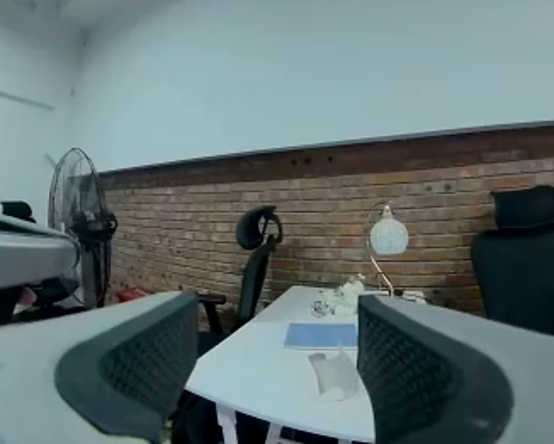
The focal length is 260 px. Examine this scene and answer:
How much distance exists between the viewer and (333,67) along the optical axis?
102.9 cm

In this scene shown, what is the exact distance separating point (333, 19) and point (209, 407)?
1.697m

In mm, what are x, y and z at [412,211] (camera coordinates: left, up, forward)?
(-605, 30, 1082)

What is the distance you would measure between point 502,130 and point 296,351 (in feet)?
3.950

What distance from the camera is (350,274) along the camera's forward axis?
1.218 meters

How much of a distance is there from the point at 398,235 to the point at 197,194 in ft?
3.952

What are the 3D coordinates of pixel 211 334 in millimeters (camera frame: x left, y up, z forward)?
(367, -648, 1435)

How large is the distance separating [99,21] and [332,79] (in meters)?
2.769

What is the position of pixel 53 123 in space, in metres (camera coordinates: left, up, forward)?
(2.324, 0.911, 2.020)

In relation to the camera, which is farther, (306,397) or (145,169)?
(145,169)

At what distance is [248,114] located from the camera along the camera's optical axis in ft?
4.047

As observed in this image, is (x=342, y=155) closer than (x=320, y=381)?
No

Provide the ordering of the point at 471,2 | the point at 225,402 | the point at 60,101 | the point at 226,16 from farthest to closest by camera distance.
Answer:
1. the point at 60,101
2. the point at 226,16
3. the point at 471,2
4. the point at 225,402

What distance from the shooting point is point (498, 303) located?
0.754m

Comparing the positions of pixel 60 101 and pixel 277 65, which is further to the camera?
pixel 60 101

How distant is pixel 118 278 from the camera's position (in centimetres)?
204.1

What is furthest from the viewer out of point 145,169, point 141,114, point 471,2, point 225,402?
point 145,169

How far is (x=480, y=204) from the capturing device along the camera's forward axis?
953 millimetres

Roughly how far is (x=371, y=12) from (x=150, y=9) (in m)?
1.842

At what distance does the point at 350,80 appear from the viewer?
100.6cm

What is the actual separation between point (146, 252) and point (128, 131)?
91.7 centimetres

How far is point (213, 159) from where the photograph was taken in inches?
56.92

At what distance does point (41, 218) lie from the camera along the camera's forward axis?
2.066 m
